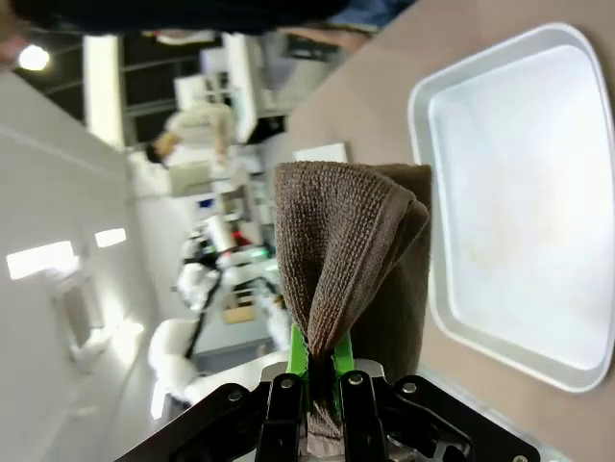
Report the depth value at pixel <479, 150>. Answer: About 38.1cm
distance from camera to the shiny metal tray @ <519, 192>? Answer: About 33.7cm
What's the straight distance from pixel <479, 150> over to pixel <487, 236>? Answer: About 10.7cm
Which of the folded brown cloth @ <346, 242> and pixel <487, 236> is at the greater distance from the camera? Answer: Pixel <487, 236>
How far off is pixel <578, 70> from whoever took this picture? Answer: About 22.0cm
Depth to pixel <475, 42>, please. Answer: About 35.0cm
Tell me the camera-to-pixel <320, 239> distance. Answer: About 12.6cm
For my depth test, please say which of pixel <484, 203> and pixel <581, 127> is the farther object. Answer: Pixel <484, 203>
